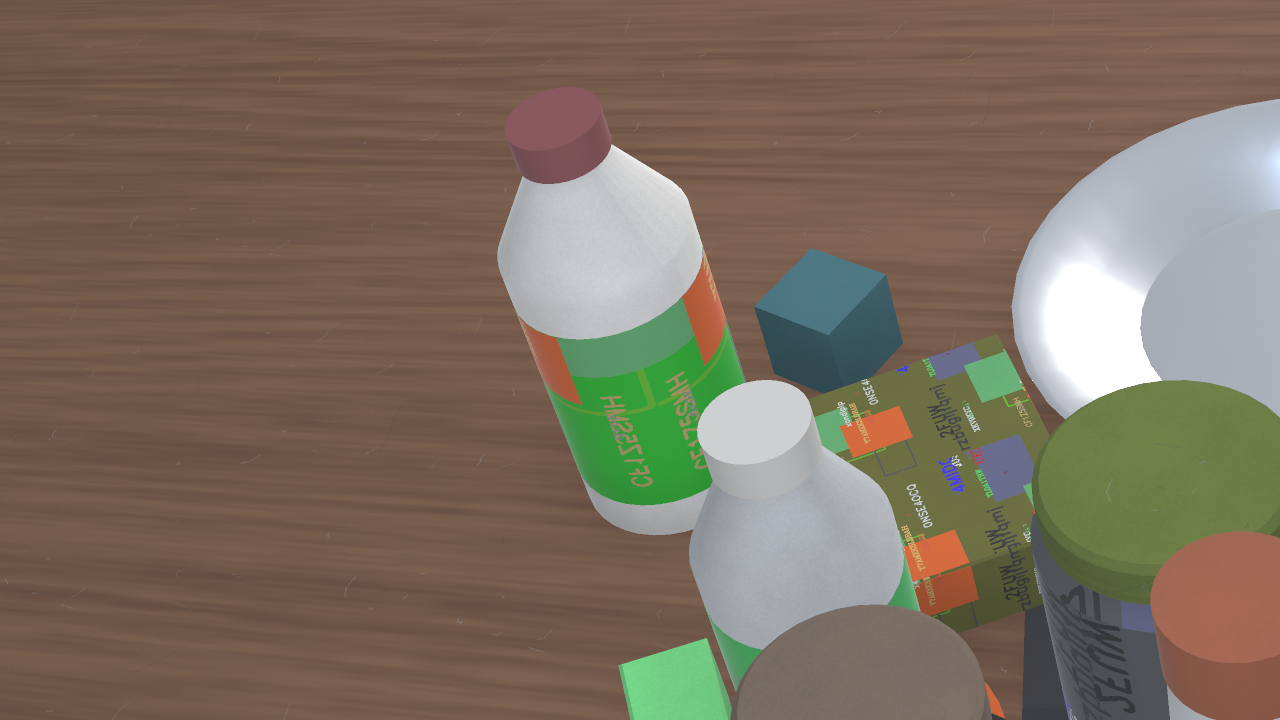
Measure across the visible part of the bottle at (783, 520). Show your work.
Real size ≈ 5.4 cm
Opposite edges: (689, 555), (878, 486)
Size in pixels = √((878 - 689)² + (555 - 486)²) = 201 px
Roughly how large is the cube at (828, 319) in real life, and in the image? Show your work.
Real size ≈ 4.9 cm
Opposite edges: (808, 252), (848, 384)
Size in pixels = √((848 - 808)² + (384 - 252)²) = 138 px
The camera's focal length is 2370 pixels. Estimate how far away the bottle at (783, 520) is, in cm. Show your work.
Depth = focal length · real size / size in pixels = 2370 · 5.4 / 201 = 63.7 cm
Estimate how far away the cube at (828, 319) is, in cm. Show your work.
Depth = focal length · real size / size in pixels = 2370 · 4.9 / 138 = 84.2 cm
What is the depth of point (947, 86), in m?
0.93
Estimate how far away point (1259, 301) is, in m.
0.79
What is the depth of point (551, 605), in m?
0.78
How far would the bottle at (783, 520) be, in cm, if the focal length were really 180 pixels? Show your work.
Depth = focal length · real size / size in pixels = 180 · 5.4 / 201 = 4.8 cm
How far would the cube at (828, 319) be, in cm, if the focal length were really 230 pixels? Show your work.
Depth = focal length · real size / size in pixels = 230 · 4.9 / 138 = 8.2 cm
